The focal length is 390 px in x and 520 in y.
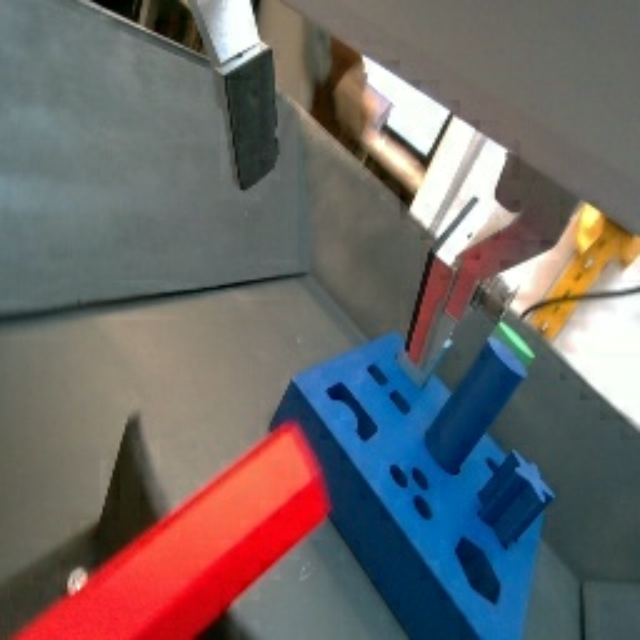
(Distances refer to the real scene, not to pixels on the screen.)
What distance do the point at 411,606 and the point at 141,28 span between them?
0.49 metres

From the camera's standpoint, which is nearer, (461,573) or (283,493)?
(283,493)

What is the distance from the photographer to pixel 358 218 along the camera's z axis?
1.967 ft

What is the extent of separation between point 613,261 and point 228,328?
49.8 cm

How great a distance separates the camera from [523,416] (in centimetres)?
50.2

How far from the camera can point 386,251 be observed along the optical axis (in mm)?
579

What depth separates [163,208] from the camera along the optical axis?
0.41m

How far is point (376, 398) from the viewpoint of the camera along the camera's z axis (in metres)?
0.40

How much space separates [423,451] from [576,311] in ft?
1.02

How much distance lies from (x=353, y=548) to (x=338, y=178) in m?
0.42

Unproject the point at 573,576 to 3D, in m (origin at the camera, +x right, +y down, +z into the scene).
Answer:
(0.320, 0.236, 0.474)

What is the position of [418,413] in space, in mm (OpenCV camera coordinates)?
(115, 77, 424)

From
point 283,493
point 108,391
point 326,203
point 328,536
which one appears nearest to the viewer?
point 283,493

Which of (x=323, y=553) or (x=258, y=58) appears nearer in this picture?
(x=258, y=58)

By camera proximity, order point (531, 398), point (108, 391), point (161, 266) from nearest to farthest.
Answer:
point (108, 391) < point (161, 266) < point (531, 398)

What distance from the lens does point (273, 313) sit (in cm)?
50.1

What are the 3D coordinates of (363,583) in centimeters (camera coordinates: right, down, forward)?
(4.1, 16.0, 31.3)

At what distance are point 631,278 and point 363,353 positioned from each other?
366 mm

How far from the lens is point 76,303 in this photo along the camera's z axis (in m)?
0.33

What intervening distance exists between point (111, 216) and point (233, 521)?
28.6 centimetres

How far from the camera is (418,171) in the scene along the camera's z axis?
1966 mm

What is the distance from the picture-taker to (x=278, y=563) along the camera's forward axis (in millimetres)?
286

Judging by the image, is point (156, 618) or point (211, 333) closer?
point (156, 618)
